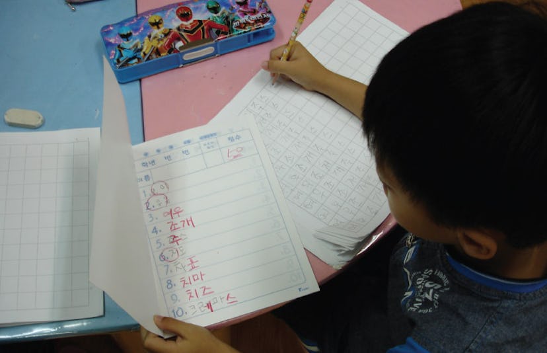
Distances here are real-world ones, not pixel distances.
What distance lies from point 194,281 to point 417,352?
31 centimetres

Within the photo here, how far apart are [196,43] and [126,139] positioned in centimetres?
23

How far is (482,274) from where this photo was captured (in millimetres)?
544

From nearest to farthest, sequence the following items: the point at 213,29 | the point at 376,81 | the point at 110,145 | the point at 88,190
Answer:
the point at 376,81 → the point at 110,145 → the point at 88,190 → the point at 213,29

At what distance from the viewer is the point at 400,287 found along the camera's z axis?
0.72 metres

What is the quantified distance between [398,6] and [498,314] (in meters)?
0.62

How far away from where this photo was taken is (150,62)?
2.41ft

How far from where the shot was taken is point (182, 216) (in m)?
0.63

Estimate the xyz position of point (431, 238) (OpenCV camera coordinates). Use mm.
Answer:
(203, 80, 542)

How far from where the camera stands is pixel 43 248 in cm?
59

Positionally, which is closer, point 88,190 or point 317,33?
point 88,190

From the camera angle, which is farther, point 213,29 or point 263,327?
point 263,327

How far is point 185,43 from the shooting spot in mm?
753

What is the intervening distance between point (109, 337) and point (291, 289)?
0.79 meters

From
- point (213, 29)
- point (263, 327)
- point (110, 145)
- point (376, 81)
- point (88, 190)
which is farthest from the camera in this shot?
point (263, 327)

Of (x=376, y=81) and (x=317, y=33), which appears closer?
(x=376, y=81)

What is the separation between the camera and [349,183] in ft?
2.23

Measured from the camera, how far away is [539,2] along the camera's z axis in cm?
46

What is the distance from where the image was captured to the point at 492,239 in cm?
45

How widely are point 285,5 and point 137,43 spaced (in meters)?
0.30

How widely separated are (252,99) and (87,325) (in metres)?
0.44

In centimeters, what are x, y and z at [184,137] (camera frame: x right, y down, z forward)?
(-15, -6, 69)

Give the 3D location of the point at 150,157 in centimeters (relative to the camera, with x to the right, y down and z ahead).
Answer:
(-20, -3, 67)
